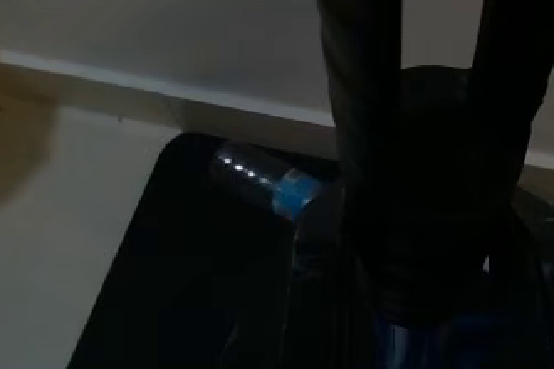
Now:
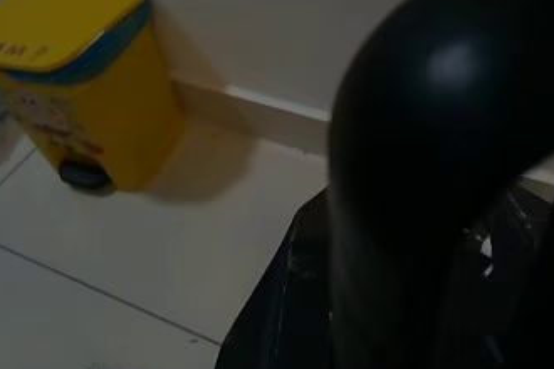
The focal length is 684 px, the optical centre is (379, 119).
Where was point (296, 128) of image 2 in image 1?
[98, 96]
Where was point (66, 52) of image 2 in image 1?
out of view
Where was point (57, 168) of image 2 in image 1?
out of view
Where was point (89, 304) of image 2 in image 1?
out of view
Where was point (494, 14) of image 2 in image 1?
on the gripper
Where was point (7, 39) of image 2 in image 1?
out of view
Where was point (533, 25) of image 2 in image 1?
on the gripper
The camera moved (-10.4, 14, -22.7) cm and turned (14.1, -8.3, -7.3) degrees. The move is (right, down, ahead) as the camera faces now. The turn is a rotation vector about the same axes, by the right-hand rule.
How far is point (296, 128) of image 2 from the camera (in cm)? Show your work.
In image 1: (98, 96)
Lens distortion: small
Without the rotation = (98, 96) rotated by (-14.1, 8.3, 7.3) degrees = (199, 235)
Parallax in y = 235 - 128 = 107 px
Pixels from centre = 235 - 119 = 116 px
Depth = (focal length * move down - pixels from centre * move ahead) / parallax = (684 * 14 - 116 * (-22.7)) / 107 = (9576 - (-2633.2)) / 107 = 12209.2 / 107 = 114.1 cm
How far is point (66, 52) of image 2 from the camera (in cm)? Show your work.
In image 1: out of view, so can't triangulate
Depth by eye ~ 95.3 cm
